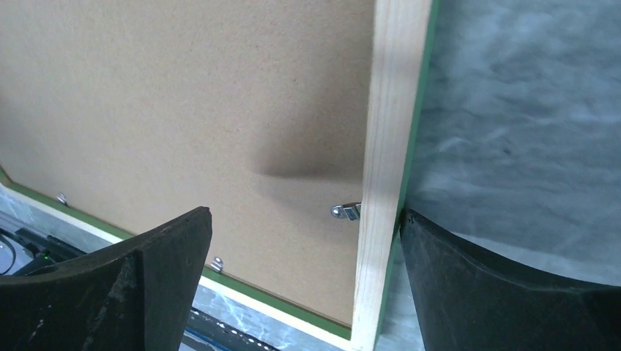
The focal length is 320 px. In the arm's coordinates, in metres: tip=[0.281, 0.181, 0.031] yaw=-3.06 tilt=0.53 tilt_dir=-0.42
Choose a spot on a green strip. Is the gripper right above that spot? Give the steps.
Green strip: pixel (391, 257)
Going straight down, the gripper lands at: (323, 189)
Offset right in the picture ≈ 0.041 m
Offset up in the picture ≈ -0.029 m
Picture right, in the arm's axes = (cos(yaw), sin(yaw)) = (cos(-3.06), sin(-3.06)) = (-0.997, -0.082)
Picture up, in the arm's axes = (-sin(yaw), cos(yaw)) = (0.082, -0.997)
Move = offset right · picture right + offset up · picture up = 0.041 · (-0.997, -0.082) + (-0.029) · (0.082, -0.997) = (-0.043, 0.026) m
New position = tip + move = (0.281, 0.181) + (-0.043, 0.026) = (0.238, 0.207) m
Distance to move = √((-0.043)² + 0.026²) = 0.050 m
Lined up (within 0.02 m)? 0.050 ≥ 0.02, so no
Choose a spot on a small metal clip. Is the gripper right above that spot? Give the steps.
Small metal clip: pixel (343, 211)
Going straight down, the gripper lands at: (323, 189)
Offset right in the picture ≈ 0.012 m
Offset up in the picture ≈ -0.010 m
Picture right, in the arm's axes = (cos(yaw), sin(yaw)) = (cos(-3.06), sin(-3.06)) = (-0.997, -0.082)
Picture up, in the arm's axes = (-sin(yaw), cos(yaw)) = (0.082, -0.997)
Move = offset right · picture right + offset up · picture up = 0.012 · (-0.997, -0.082) + (-0.010) · (0.082, -0.997) = (-0.013, 0.009) m
New position = tip + move = (0.281, 0.181) + (-0.013, 0.009) = (0.268, 0.190) m
Distance to move = √((-0.013)² + 0.009²) = 0.016 m
Lined up (within 0.02 m)? 0.016 < 0.02, so yes
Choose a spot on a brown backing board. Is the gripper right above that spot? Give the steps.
Brown backing board: pixel (184, 104)
Going straight down, the gripper lands at: (323, 189)
Offset right in the picture ≈ -0.084 m
Offset up in the picture ≈ 0.032 m
Picture right, in the arm's axes = (cos(yaw), sin(yaw)) = (cos(-3.06), sin(-3.06)) = (-0.997, -0.082)
Picture up, in the arm's axes = (-sin(yaw), cos(yaw)) = (0.082, -0.997)
Move = offset right · picture right + offset up · picture up = -0.084 · (-0.997, -0.082) + 0.032 · (0.082, -0.997) = (0.086, -0.025) m
New position = tip + move = (0.281, 0.181) + (0.086, -0.025) = (0.367, 0.156) m
Distance to move = √(0.086² + (-0.025)²) = 0.090 m
Lined up (within 0.02 m)? 0.090 ≥ 0.02, so no
